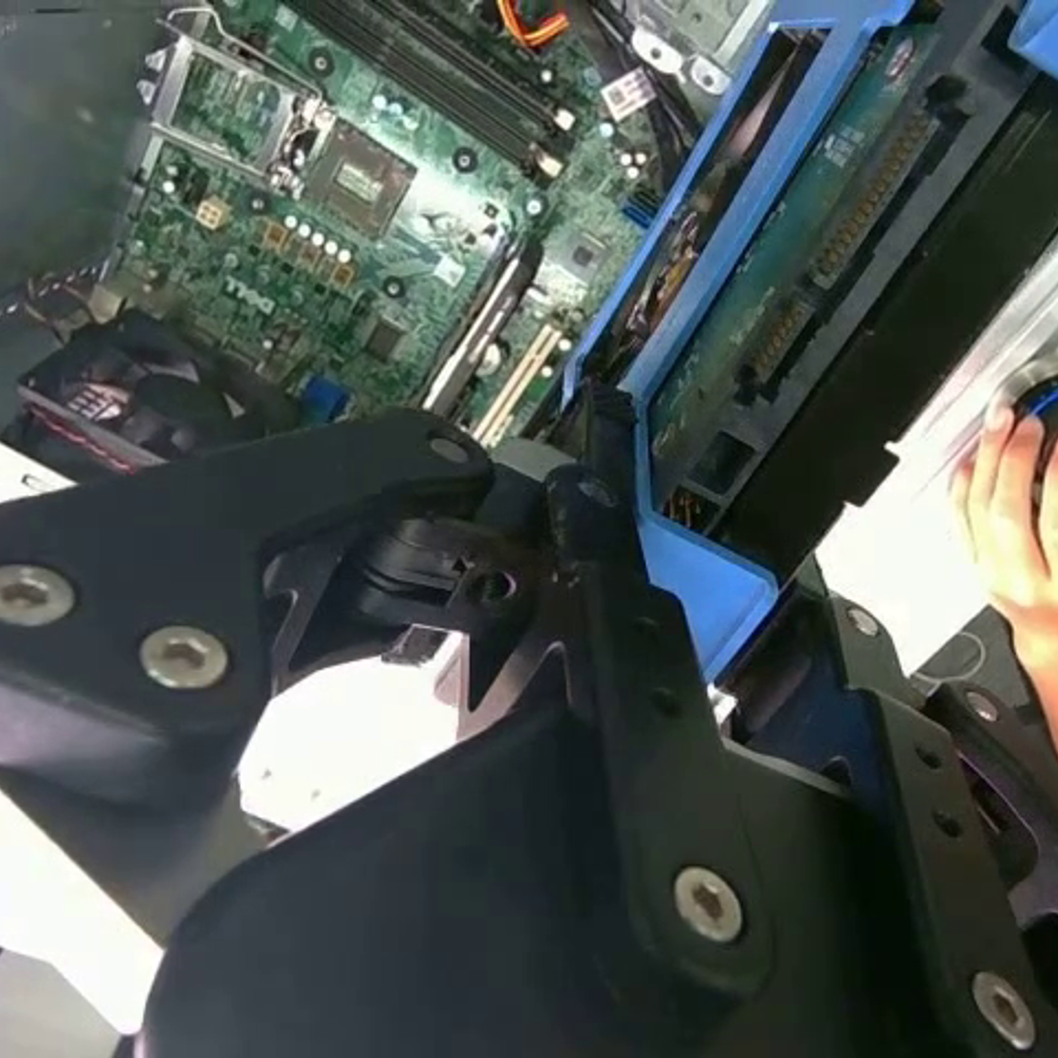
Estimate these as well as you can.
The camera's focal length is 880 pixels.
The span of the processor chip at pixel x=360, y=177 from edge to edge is 0.041 m.
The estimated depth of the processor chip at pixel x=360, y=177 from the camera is 0.418 m.
